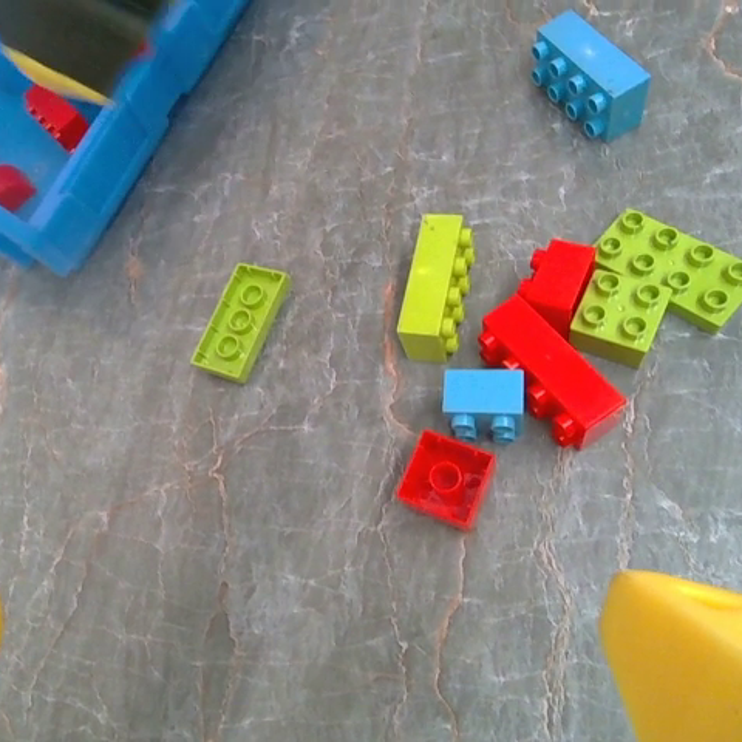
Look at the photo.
If you widened the canvas to add room next to the green bar on the side away from the flat green brick at pixel [241, 322], which edge would you extend, right or left? right
If you crop this photo a little at a time from the bottom edge, which of the green L-shaped group or the red square gets cut off first? the red square
For a person facing the camera, which one is on their right, the green bar or the long red brick at pixel [551, 371]? the green bar
Claim one: the flat green brick at pixel [241, 322] sits left of the long red brick at pixel [551, 371]. Claim two: the flat green brick at pixel [241, 322] sits right of the long red brick at pixel [551, 371]. Which claim is false, the second claim or the first claim? the second claim
If the camera turned toward the green L-shaped group and badly overshot, from which edge of the view would the green L-shaped group leave, right or left? left
Taking leftward in the camera view as positive, is the sideways position of the red square minus that of the gripper positive or negative? negative
